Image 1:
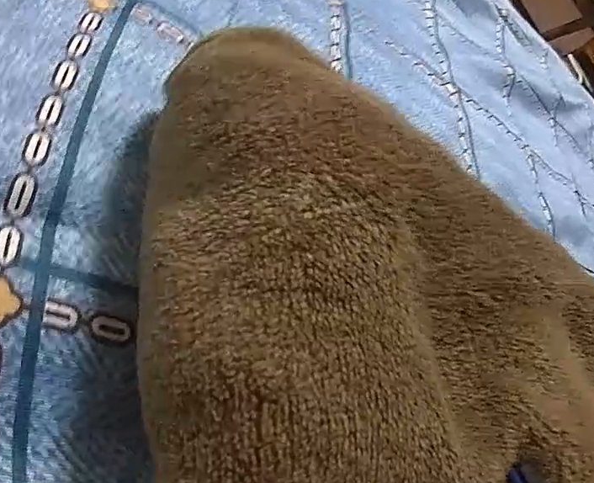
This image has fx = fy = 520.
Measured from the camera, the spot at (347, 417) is 0.08 metres away.
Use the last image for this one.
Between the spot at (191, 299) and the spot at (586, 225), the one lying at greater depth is the spot at (586, 225).
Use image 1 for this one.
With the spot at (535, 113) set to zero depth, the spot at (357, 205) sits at -0.48 metres.
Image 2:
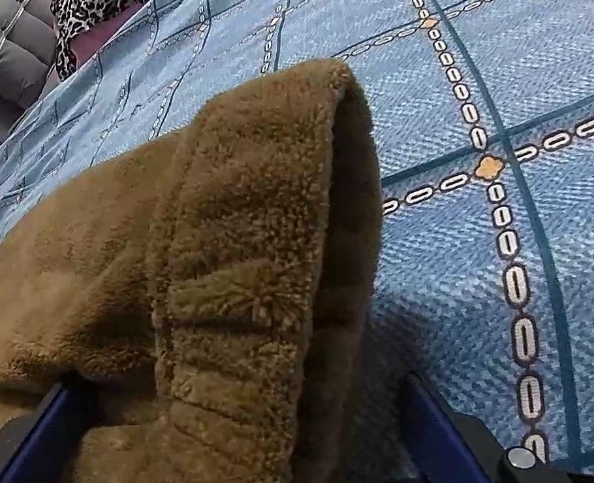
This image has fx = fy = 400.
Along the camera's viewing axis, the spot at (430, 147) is 0.17 metres out.
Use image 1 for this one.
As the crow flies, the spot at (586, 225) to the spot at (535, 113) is 0.15 metres.
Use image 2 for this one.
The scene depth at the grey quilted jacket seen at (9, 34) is 1.13 metres.
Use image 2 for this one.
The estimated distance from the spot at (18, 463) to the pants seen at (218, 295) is 0.06 metres.
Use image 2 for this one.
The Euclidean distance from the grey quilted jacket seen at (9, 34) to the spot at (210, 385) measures 1.74 metres.
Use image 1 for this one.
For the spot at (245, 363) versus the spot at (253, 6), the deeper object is the spot at (253, 6).
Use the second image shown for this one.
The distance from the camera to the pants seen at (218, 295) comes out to 0.07 metres.
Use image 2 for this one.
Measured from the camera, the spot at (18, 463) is 0.06 metres away.
